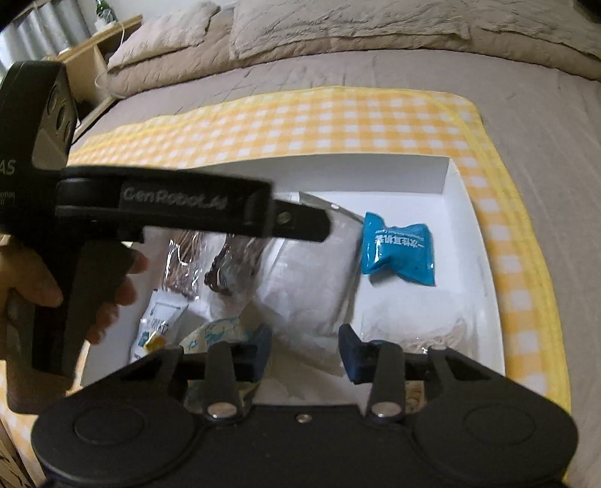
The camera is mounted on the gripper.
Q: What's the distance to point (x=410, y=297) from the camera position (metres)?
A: 0.219 m
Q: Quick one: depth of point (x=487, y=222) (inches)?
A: 9.6 in
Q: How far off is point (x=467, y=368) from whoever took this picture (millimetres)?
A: 70 mm
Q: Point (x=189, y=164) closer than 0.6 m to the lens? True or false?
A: true
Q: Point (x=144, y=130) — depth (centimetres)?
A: 52.2 cm
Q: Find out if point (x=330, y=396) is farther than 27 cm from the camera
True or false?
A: false
